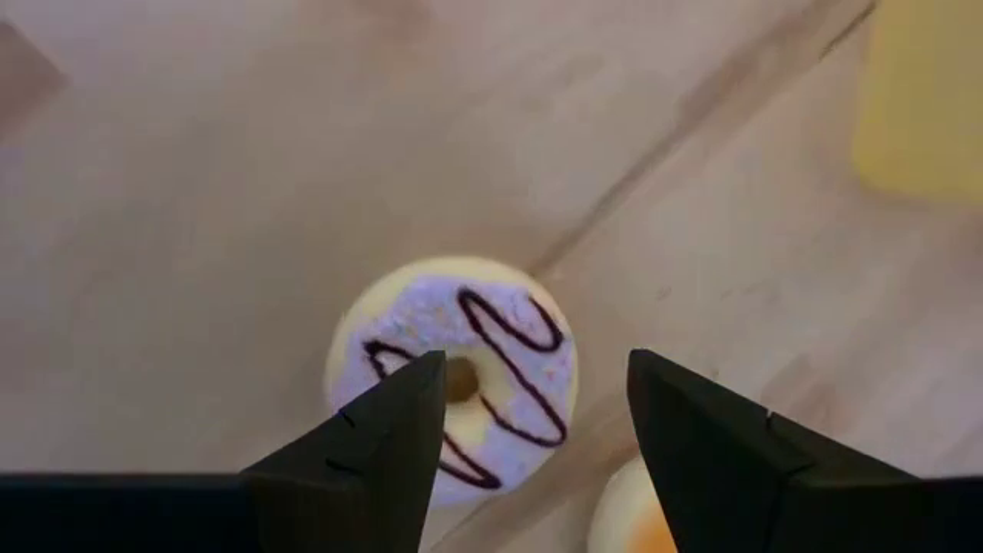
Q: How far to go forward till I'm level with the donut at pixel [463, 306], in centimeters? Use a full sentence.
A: In the gripper's forward direction, the gap from the tips to the donut at pixel [463, 306] measures 3.7 cm.
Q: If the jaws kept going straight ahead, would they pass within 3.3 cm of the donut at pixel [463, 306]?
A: yes
